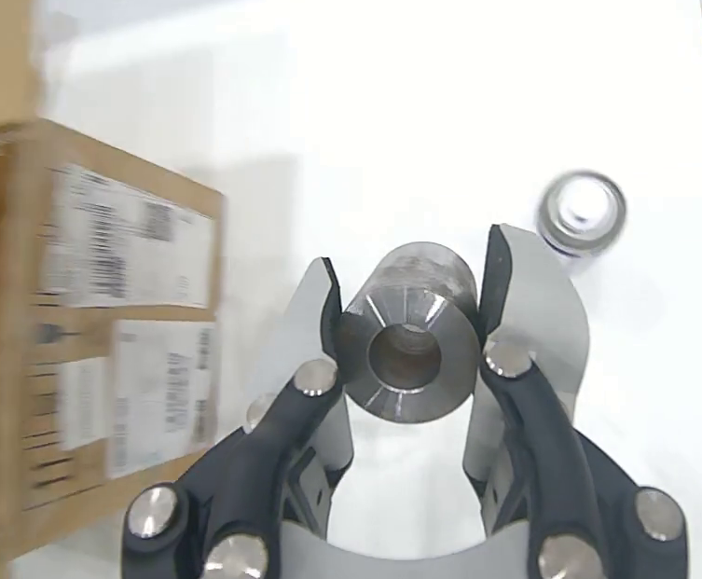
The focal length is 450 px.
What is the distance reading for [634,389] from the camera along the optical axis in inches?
10.61

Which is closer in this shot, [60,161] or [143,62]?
[60,161]

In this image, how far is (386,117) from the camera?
346mm

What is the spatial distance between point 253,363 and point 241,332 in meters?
0.026

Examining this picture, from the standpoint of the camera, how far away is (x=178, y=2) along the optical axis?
125.1cm

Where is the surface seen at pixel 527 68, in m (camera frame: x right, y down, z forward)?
(0.127, -0.162, 0.301)

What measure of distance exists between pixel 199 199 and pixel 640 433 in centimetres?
35.6

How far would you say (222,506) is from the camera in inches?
2.81

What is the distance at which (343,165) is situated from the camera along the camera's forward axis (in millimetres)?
360

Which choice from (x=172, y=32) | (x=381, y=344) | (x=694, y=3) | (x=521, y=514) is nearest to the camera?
(x=521, y=514)

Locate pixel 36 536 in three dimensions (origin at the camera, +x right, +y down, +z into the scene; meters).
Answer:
(-0.159, 0.125, 0.264)

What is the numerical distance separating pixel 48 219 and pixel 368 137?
211mm

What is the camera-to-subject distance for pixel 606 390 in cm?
27.7

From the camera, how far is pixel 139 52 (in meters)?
0.459

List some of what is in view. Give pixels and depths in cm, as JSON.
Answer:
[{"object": "small silver can", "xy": [582, 213], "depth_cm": 19.2}, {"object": "grey metal cylinder", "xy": [406, 354], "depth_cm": 10.9}, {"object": "table", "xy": [421, 56], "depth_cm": 33.5}]

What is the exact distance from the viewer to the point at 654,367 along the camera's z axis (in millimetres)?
265

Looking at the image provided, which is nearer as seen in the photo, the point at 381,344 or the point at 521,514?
the point at 521,514

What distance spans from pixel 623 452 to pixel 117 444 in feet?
1.020
